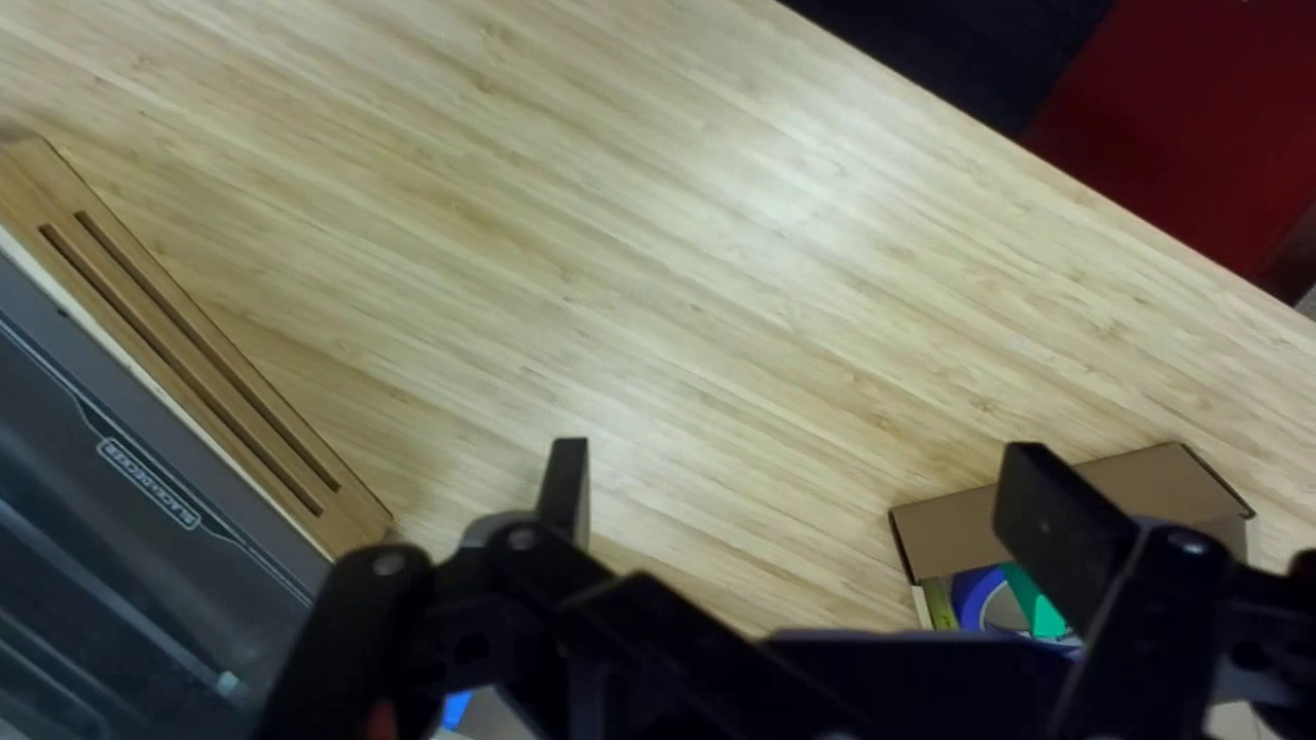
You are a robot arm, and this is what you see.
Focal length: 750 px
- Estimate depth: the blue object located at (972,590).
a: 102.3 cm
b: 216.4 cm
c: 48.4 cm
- c
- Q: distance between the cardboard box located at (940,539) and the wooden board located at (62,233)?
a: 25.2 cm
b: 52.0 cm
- b
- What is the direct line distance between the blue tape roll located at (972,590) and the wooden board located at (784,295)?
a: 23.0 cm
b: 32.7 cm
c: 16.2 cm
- a
